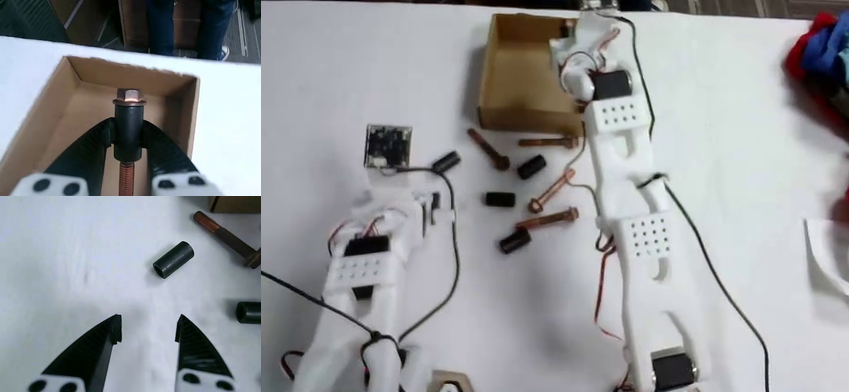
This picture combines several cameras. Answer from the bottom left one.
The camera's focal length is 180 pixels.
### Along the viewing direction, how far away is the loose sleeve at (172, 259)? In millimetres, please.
163

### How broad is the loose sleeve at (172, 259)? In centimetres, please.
1.7

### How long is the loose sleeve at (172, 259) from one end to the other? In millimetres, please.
38

